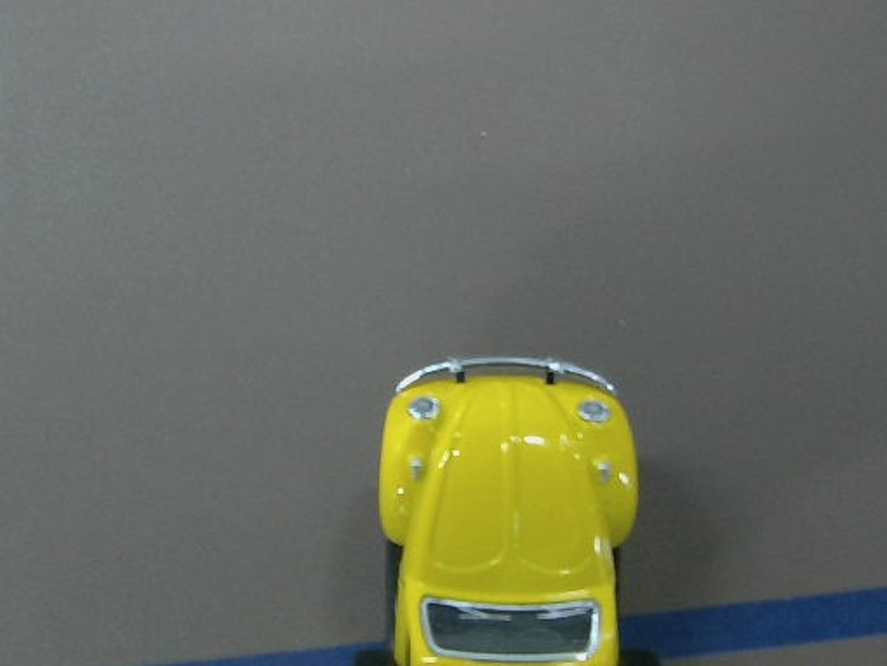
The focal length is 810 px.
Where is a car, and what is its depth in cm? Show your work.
Position in the image: (508, 466)
Opposite edges: (380, 513), (635, 513)
Size in pixels = 635 - 380 = 255 px
Real size: about 4.7 cm
Distance from the camera = focal length * real size / size in pixels = 810 * 4.7 / 255 = 14.9 cm
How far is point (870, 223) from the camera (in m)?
0.209
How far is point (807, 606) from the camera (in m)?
0.186
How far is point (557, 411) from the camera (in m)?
0.146
